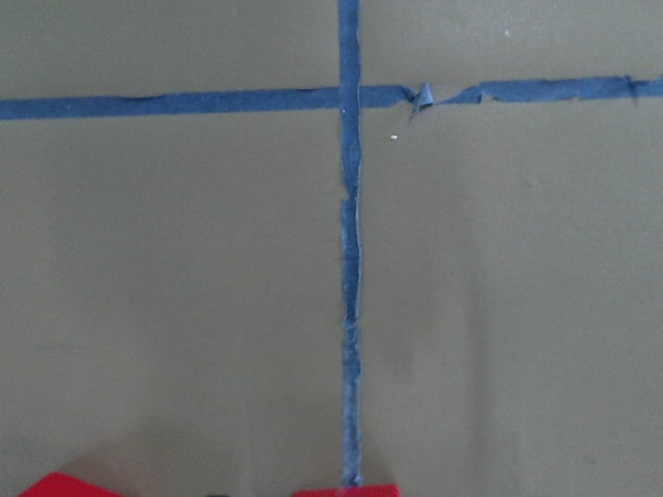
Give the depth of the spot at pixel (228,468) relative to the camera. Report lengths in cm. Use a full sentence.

The camera sees the spot at pixel (228,468) at a depth of 22.7 cm.

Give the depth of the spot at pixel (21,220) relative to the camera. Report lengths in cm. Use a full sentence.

The camera sees the spot at pixel (21,220) at a depth of 23.4 cm.

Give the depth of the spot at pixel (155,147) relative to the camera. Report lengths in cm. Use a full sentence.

The camera sees the spot at pixel (155,147) at a depth of 23.0 cm.

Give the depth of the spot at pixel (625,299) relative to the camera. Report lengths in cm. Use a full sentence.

The camera sees the spot at pixel (625,299) at a depth of 21.8 cm.

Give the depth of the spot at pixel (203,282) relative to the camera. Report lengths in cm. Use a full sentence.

The camera sees the spot at pixel (203,282) at a depth of 22.9 cm.

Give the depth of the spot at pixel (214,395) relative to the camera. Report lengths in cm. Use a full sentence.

The camera sees the spot at pixel (214,395) at a depth of 22.8 cm.

